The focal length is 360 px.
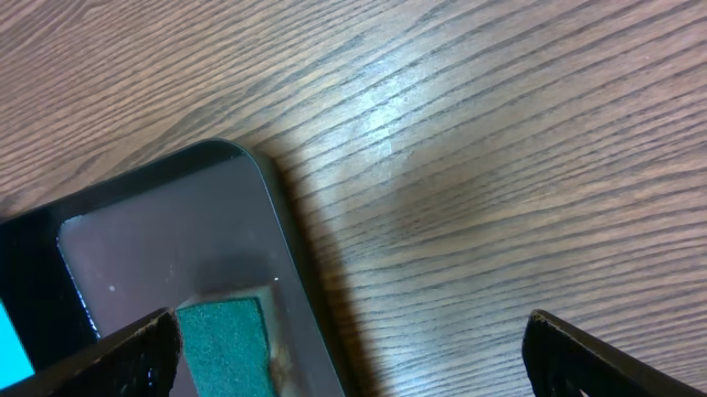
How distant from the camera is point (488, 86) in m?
0.188

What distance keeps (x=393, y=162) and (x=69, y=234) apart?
0.226 m

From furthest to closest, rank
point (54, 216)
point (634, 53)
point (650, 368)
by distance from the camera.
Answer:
point (54, 216), point (634, 53), point (650, 368)

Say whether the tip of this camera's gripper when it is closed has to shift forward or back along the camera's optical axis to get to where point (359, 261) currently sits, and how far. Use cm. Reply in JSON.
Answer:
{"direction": "forward", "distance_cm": 12.1}

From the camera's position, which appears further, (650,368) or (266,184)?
(266,184)

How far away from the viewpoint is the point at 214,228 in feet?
0.740

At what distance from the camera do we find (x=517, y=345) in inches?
8.17

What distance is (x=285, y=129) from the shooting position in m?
0.210

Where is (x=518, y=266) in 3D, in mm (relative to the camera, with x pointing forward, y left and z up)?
(200, -95, -39)

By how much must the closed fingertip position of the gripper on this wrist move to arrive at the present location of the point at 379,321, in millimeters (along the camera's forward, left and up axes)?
(125, -18, -42)

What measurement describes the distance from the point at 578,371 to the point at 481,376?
0.162 meters

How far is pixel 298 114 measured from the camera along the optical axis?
20.7 cm

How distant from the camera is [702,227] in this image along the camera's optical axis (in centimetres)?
18.2

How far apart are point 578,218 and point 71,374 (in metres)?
0.215

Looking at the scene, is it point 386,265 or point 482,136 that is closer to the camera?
point 482,136

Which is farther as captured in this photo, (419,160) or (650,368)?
(419,160)

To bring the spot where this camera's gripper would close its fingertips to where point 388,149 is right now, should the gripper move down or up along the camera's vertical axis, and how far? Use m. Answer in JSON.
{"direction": "up", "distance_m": 0.062}

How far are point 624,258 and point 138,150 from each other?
0.292m

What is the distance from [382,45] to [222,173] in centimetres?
12.0

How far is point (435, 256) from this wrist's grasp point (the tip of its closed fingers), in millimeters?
123

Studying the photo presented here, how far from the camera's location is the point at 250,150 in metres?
0.205

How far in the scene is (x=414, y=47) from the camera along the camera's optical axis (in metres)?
0.191

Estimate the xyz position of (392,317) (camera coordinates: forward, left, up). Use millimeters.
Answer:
(218, -26, -73)

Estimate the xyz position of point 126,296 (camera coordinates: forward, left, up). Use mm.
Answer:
(245, 154, -68)

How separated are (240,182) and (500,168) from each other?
0.494ft

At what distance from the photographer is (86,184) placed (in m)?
0.239

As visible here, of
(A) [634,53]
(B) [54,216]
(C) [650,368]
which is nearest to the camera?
(C) [650,368]
